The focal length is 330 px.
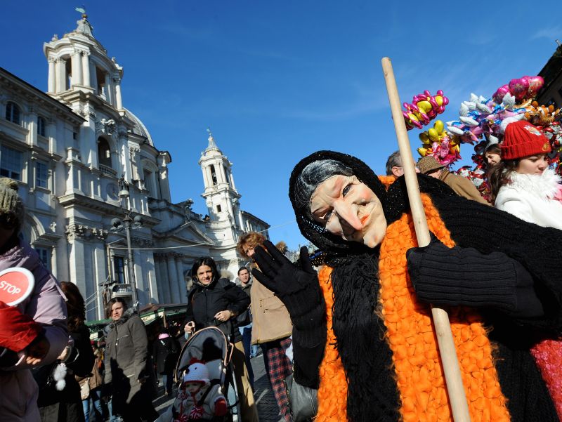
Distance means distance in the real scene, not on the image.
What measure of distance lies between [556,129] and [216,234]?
42.3m

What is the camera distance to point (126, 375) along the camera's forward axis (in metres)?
5.02

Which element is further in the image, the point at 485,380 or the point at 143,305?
the point at 143,305

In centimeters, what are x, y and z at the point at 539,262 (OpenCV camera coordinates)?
(78, 16, 100)

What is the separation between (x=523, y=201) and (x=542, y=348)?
2.86 ft

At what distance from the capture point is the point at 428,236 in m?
1.17

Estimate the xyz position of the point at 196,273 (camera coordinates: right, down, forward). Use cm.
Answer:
(-122, 90, 480)

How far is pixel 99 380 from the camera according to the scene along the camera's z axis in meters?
5.89

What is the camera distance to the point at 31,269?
6.39 ft

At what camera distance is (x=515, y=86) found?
311 centimetres

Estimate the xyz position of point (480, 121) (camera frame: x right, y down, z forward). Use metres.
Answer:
(1.96, -0.88, 3.26)

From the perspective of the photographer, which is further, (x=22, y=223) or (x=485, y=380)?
(x=22, y=223)

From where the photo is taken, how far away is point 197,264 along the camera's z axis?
4.83 metres

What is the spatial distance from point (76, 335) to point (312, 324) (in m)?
3.12

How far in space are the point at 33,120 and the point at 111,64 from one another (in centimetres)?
1171

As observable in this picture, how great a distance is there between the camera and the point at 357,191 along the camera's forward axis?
1.42m

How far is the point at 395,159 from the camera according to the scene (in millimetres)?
3389

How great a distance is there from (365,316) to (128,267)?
82.3ft

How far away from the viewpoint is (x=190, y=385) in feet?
12.3

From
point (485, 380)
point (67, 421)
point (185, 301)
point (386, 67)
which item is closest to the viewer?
point (485, 380)

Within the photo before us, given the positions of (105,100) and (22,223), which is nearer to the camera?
(22,223)

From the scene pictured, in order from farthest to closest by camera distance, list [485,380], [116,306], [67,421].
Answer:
1. [116,306]
2. [67,421]
3. [485,380]

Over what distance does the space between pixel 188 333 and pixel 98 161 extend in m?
24.8
